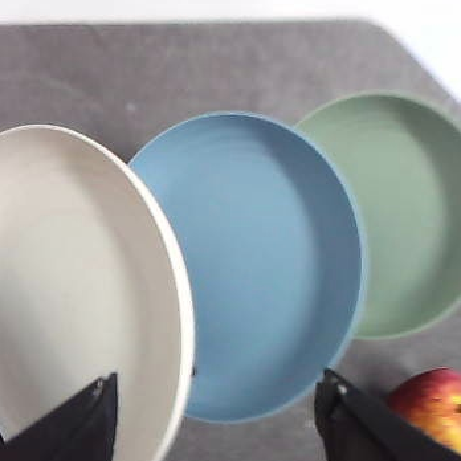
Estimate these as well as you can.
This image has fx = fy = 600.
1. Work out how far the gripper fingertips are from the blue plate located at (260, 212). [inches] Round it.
11 in
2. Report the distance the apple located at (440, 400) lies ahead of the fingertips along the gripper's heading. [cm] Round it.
29 cm
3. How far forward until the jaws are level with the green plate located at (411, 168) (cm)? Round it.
36 cm
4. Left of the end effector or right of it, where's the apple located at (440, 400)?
right
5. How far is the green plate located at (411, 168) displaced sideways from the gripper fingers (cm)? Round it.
right 15 cm
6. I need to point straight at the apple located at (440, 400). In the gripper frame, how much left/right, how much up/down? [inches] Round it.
right 7 in, down 7 in
